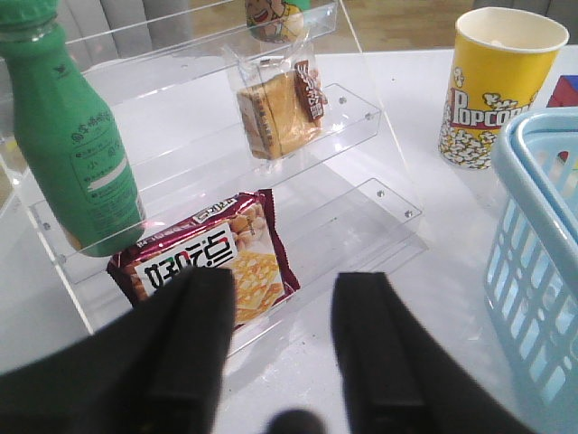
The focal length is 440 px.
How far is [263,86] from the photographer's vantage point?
0.410 meters

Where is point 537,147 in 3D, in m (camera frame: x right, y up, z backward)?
(0.204, 0.040, -0.367)

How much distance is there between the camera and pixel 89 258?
355mm

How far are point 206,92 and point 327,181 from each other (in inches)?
12.04

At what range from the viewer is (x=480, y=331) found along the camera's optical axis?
1.389 feet

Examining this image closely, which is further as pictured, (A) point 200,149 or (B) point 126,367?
(A) point 200,149

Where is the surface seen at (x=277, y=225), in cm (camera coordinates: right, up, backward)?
(-1.4, -3.4, -53.1)

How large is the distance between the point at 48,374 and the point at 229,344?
0.042 metres

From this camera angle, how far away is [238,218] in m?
0.368

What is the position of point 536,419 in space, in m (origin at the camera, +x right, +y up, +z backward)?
(0.200, -0.180, -0.362)

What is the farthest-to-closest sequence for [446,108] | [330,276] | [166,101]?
[166,101], [446,108], [330,276]

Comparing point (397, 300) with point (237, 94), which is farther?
point (237, 94)

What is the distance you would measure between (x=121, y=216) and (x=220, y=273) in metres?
0.264

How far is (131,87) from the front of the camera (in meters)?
0.376

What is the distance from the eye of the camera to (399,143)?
647 mm

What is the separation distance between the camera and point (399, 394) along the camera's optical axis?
0.235 ft

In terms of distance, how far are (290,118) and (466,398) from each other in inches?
14.91

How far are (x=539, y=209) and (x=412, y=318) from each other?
0.235 metres

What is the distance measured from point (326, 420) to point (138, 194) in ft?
0.794

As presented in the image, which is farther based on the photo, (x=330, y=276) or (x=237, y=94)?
(x=330, y=276)

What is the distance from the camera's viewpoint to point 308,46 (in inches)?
17.43

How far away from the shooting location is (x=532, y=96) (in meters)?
0.519

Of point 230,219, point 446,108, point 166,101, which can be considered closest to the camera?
point 230,219
